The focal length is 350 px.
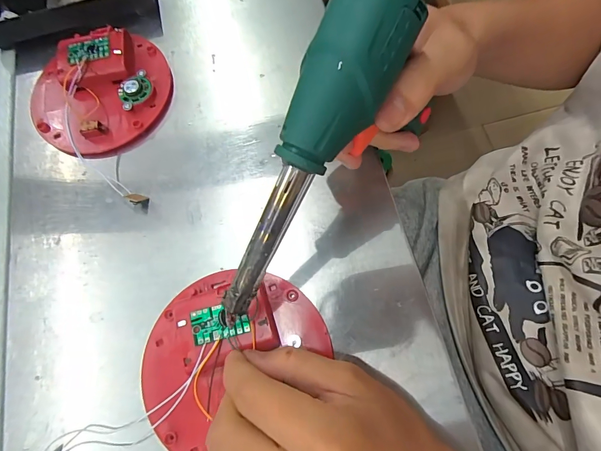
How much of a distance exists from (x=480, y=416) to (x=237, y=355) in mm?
250

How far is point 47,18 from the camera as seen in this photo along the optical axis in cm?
32.7

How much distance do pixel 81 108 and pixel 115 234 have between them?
0.394ft

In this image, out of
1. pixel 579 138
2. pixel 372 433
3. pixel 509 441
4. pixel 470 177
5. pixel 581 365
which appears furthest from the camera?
pixel 470 177

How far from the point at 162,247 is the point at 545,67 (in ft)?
1.189

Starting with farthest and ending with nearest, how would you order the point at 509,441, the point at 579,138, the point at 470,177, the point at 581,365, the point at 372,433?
1. the point at 470,177
2. the point at 579,138
3. the point at 509,441
4. the point at 581,365
5. the point at 372,433

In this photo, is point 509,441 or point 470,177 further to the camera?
point 470,177

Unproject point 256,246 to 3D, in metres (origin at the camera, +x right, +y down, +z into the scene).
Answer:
(-0.022, 0.011, 0.177)

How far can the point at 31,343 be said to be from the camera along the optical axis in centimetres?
25.1

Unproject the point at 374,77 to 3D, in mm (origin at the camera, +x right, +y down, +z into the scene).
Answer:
(32, -65, 153)

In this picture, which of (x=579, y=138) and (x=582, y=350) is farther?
(x=579, y=138)

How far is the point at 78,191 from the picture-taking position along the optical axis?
0.941 ft

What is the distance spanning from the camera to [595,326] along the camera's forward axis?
10.10 inches

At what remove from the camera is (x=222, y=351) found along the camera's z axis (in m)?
0.222

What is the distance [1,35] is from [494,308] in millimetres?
515

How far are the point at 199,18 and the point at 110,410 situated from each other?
336 mm

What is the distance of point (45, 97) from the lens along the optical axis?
1.035 ft

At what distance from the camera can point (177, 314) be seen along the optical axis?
22.7 cm

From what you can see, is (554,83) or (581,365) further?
(554,83)

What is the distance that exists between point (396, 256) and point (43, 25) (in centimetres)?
47.8

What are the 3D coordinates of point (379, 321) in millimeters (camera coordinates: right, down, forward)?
(108, 132, 483)

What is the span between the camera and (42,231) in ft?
0.917

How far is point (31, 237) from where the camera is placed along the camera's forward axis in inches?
10.99
